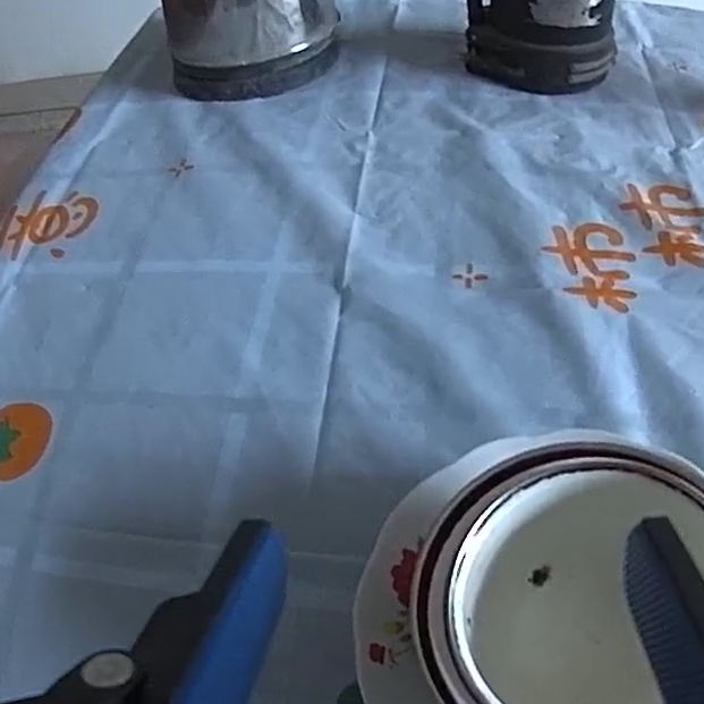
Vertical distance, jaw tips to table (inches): 7.2
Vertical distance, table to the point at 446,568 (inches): 3.3
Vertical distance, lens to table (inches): 12.1
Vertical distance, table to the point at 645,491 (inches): 3.3
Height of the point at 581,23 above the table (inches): 2.7
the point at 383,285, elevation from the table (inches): 0.0
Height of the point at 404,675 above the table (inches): 1.6
